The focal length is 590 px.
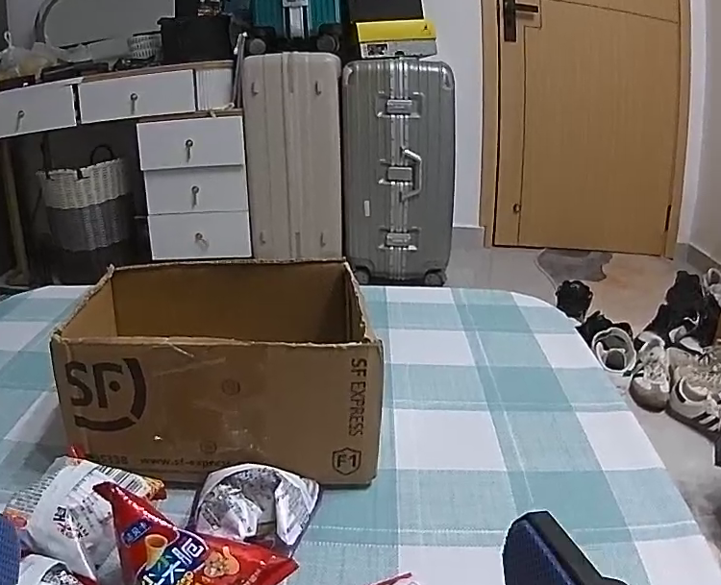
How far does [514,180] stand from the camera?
251.3 centimetres

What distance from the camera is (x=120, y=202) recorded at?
6.902ft

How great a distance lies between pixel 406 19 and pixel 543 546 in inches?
81.83

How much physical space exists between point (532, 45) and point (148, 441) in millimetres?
2424

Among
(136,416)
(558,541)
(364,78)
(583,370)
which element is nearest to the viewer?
(558,541)

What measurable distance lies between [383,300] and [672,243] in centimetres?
240.7

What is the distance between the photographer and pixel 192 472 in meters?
0.366

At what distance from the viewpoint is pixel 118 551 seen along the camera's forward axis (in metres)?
0.253

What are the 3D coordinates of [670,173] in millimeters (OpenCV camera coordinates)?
(1471, -581, 2472)

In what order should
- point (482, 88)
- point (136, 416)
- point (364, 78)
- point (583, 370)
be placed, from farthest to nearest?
point (482, 88)
point (364, 78)
point (583, 370)
point (136, 416)

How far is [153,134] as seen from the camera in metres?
1.964

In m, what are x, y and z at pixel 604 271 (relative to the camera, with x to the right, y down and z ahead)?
(1.043, -0.108, 2.374)

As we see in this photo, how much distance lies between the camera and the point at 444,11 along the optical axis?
2.235 metres

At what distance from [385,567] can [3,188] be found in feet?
7.548

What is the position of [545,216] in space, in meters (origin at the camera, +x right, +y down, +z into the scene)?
(0.840, -0.350, 2.570)

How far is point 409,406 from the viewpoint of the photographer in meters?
0.483

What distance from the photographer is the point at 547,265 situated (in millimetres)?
2411

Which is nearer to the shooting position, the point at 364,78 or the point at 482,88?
the point at 364,78

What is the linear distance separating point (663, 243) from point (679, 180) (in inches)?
12.45

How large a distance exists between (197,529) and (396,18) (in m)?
1.957

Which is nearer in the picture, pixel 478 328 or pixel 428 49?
pixel 478 328

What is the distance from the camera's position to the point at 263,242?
2097 millimetres

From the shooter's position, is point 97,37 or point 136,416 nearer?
point 136,416
